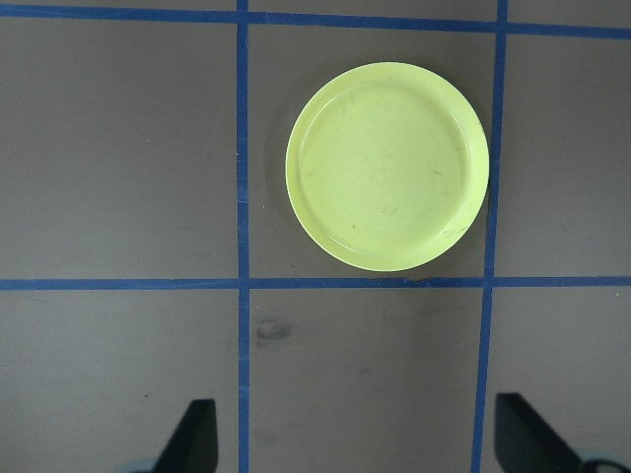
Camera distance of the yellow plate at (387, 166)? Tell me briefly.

Depth: 42.6 cm.

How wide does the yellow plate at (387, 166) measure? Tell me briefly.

Probably around 18.7 cm.

